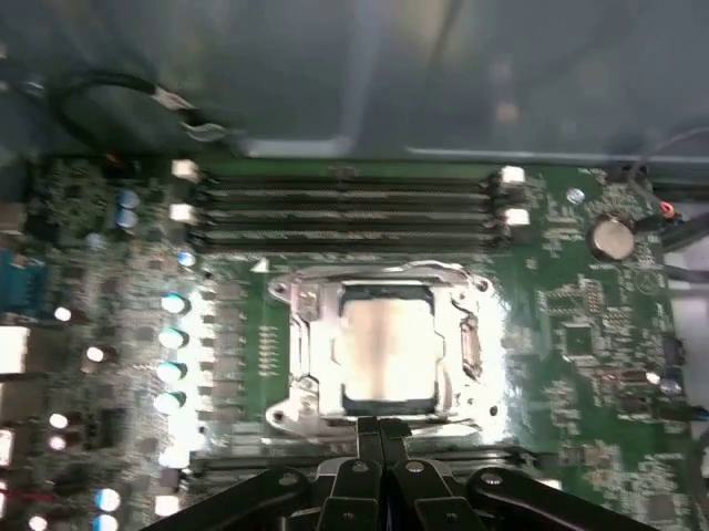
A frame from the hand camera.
### Give the depth of pixel [532, 41] relative to the camera. Measure in m.
Roughly 0.139 m.

### How far is pixel [543, 29] from me, looking through this camera (m)?
Roughly 0.134 m.

### camera to pixel [691, 354] distance pls
Measure in m.
Roughly 0.223 m.

### How far from the camera would you say pixel [542, 487] is (m)?
Roughly 0.100 m.

### How far apart, point to point, are pixel [585, 245] and pixel [689, 56] (m)?
Roughly 0.090 m.

### What's the distance to pixel [249, 386] from the camera position (m)?
Roughly 0.189 m.

### Guess how far pixel [585, 245] is from the lens. Measure in m.
Roughly 0.216 m.

